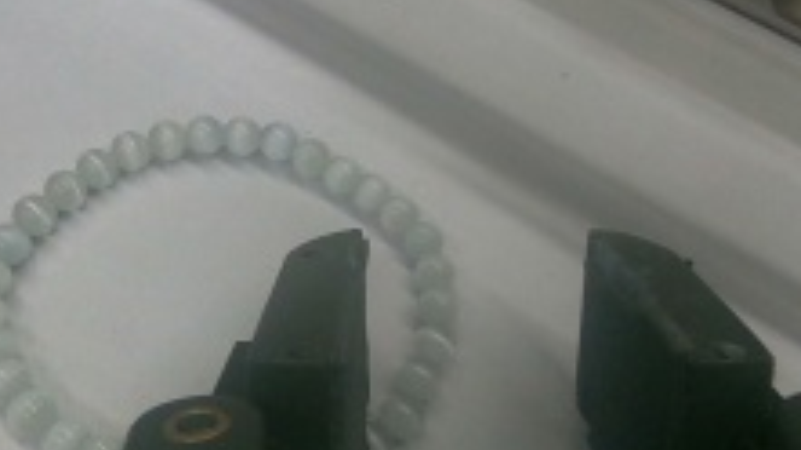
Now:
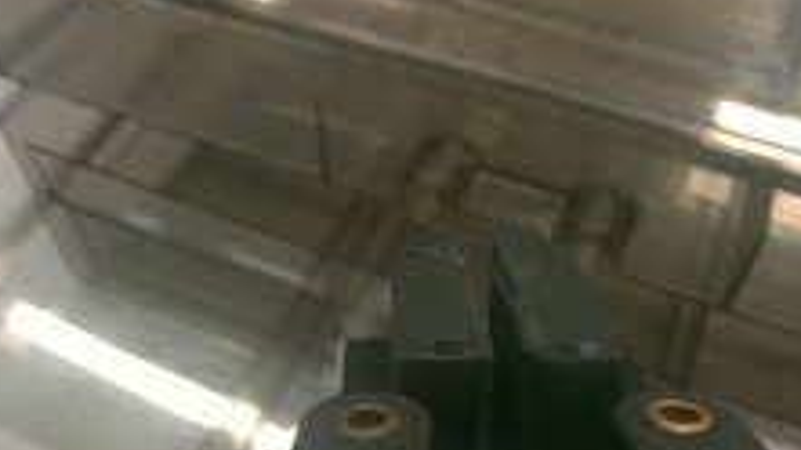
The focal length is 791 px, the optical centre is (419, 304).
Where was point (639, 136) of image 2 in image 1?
moved
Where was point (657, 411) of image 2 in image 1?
on the gripper
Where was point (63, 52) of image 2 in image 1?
out of view
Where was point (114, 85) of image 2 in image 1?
out of view
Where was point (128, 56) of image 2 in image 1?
out of view
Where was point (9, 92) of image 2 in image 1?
out of view
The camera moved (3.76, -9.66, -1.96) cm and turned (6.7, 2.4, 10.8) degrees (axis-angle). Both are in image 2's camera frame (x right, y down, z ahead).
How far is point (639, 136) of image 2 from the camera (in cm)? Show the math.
Match in image 1: it moved, so can't triangulate
Depth by eye ≈ 11.0 cm
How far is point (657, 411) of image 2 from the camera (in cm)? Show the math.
Match in image 1: it moves with the camera, so can't triangulate
Depth by eye ≈ 7.4 cm
